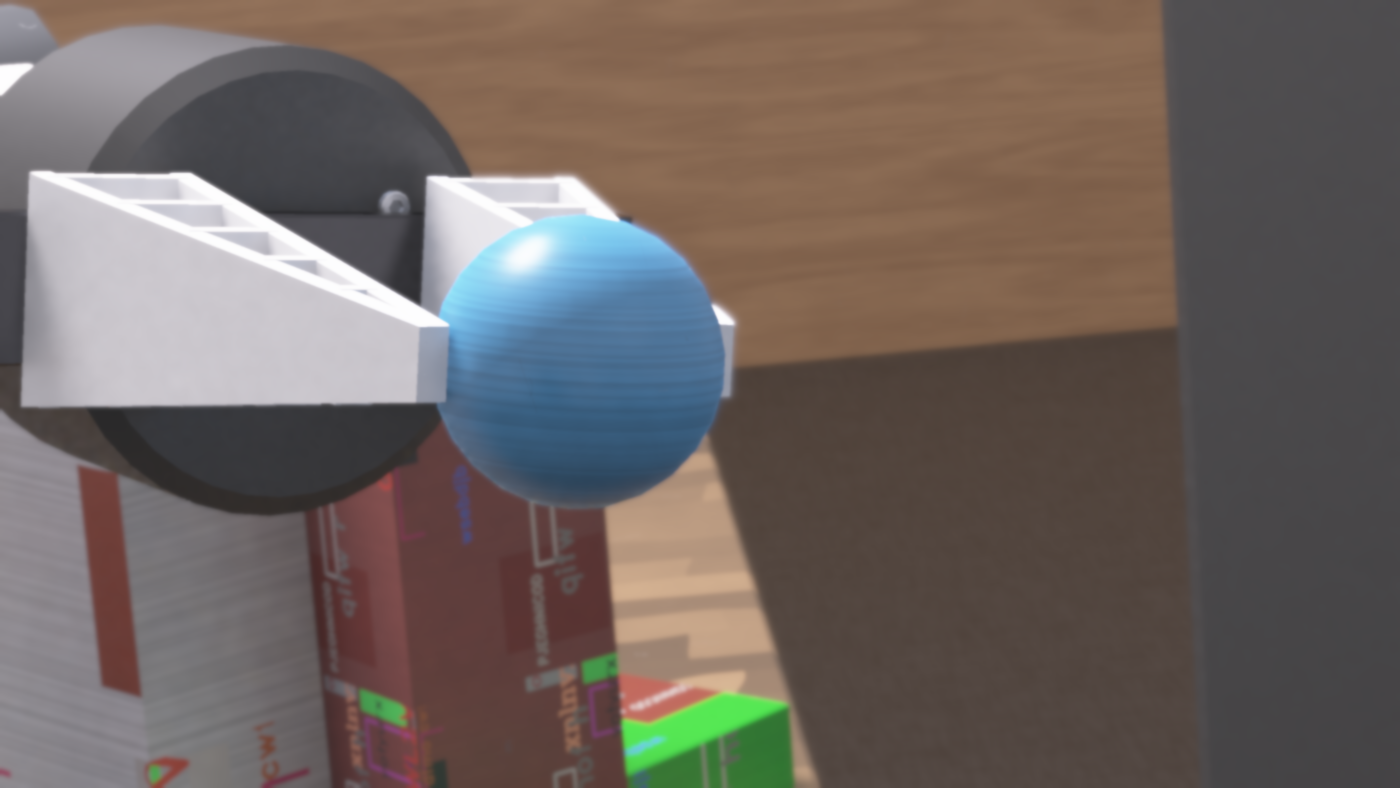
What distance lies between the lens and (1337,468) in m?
2.441

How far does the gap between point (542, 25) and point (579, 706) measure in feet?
11.491

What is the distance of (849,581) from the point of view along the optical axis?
12.596 feet

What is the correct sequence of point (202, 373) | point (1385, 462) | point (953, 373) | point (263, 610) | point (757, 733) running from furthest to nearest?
point (953, 373), point (1385, 462), point (757, 733), point (263, 610), point (202, 373)

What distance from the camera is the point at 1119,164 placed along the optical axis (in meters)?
4.678

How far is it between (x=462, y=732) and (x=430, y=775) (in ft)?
0.045

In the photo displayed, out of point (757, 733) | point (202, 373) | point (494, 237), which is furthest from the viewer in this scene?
point (757, 733)

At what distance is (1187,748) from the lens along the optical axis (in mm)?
3319

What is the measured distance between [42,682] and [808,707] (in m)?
2.397

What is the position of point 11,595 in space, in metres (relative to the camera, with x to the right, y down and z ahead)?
(-0.177, 0.052, 1.116)

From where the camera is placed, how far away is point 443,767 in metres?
1.098

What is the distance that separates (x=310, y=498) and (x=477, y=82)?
3939mm

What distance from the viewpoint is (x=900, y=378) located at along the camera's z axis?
4581 mm

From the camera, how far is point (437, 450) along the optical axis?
3.552ft

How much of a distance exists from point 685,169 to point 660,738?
3432mm

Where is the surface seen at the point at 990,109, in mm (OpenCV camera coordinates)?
(312, -305, 4652)

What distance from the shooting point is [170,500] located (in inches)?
42.50

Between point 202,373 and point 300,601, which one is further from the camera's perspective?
point 300,601

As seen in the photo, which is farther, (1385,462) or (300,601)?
(1385,462)

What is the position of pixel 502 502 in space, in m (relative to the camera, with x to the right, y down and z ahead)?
(-0.050, 0.027, 1.096)

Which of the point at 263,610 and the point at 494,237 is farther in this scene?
the point at 263,610

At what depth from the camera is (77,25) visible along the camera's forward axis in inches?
178.87

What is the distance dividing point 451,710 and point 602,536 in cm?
6.1
